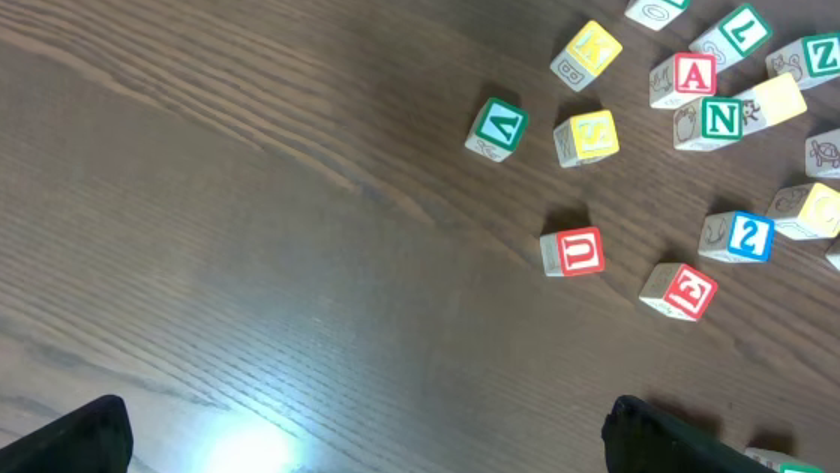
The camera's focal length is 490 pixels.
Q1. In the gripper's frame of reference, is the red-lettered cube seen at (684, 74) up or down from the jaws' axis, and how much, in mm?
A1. up: 36

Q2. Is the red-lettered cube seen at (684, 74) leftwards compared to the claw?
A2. No.

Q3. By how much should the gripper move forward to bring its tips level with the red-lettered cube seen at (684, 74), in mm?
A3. 287

